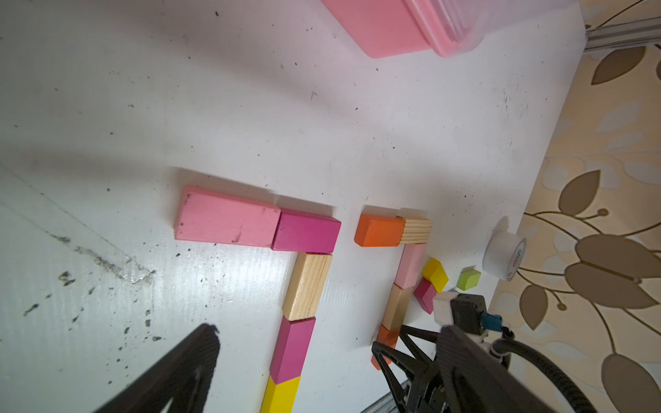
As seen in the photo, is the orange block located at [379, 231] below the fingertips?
No.
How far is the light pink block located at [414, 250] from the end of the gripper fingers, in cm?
Something like 23 centimeters.
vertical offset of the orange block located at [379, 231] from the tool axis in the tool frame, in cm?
The TCP, moving up or down in the gripper's own frame to center on the orange block located at [379, 231], needs to go 4 centimeters down.
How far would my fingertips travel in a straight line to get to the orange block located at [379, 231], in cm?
16 centimeters in a straight line.
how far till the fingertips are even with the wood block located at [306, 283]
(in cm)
9 centimeters more.
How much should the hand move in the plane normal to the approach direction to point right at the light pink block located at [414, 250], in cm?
The gripper should go 11 centimeters right and 9 centimeters down.
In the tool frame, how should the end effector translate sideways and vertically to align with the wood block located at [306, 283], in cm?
The alignment correction needed for the wood block located at [306, 283] in gripper coordinates is 2 centimeters left and 6 centimeters down.
